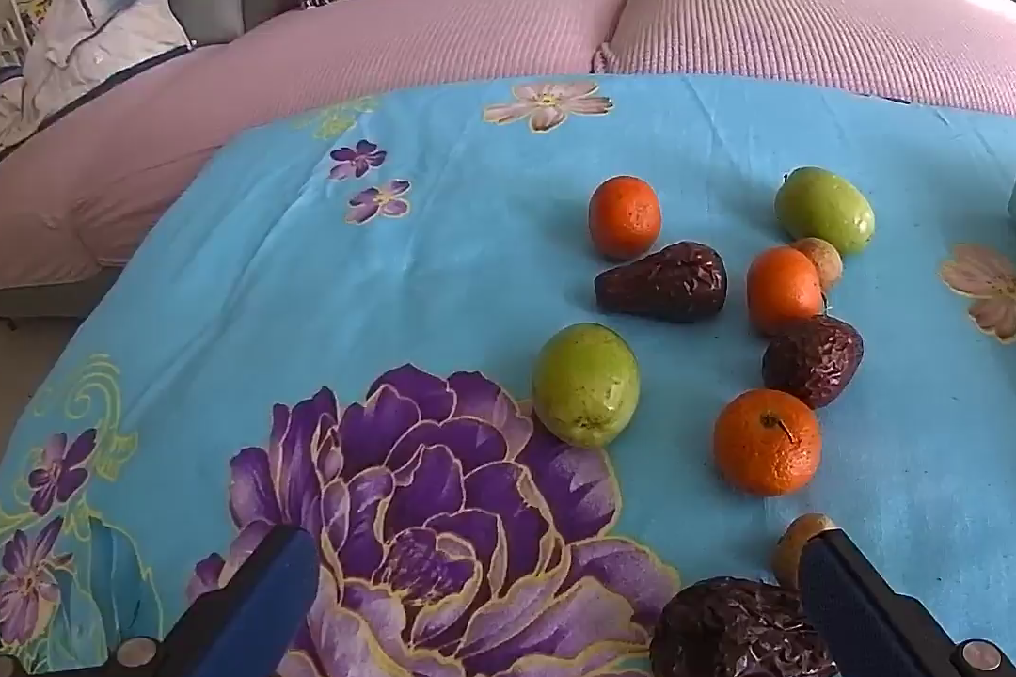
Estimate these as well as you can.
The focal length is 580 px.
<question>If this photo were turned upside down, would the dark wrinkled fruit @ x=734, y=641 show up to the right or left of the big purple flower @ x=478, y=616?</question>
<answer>left</answer>
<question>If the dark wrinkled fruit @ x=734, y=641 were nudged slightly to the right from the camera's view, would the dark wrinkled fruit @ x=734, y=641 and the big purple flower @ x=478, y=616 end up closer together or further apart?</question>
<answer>further apart</answer>
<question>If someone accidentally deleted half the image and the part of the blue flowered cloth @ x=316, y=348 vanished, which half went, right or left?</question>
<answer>left</answer>
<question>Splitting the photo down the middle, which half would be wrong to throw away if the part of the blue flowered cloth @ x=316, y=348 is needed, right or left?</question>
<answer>left</answer>
